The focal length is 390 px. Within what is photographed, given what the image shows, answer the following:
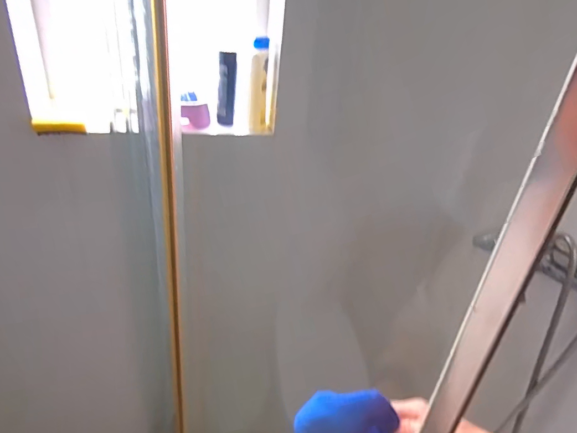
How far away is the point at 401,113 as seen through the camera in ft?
2.15

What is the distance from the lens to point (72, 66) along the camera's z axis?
899 mm

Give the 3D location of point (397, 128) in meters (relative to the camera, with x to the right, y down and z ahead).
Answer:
(0.183, -0.148, 0.662)

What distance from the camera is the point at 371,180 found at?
68.4 centimetres

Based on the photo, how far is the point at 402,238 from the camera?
0.66m

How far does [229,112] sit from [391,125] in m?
0.42

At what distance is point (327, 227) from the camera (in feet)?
2.30

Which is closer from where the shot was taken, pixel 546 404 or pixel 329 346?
pixel 329 346

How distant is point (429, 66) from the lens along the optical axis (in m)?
0.62

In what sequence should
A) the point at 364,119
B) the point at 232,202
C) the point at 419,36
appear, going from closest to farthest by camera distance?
1. the point at 419,36
2. the point at 364,119
3. the point at 232,202

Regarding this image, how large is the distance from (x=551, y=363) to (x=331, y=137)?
66.6 centimetres

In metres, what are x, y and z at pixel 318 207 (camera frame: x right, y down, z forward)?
(0.053, -0.016, 0.707)

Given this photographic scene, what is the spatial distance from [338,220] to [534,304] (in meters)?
0.48

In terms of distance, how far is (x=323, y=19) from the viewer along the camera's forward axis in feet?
2.29

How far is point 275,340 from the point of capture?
2.105 feet

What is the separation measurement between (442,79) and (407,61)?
6.5 centimetres

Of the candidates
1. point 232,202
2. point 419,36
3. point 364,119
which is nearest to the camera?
point 419,36

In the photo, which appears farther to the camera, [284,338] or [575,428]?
[575,428]

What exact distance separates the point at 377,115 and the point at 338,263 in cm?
26.4

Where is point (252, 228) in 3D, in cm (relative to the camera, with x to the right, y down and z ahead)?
(-7.0, 2.3, 76.0)

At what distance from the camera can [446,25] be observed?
1.962 ft

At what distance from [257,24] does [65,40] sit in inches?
17.04
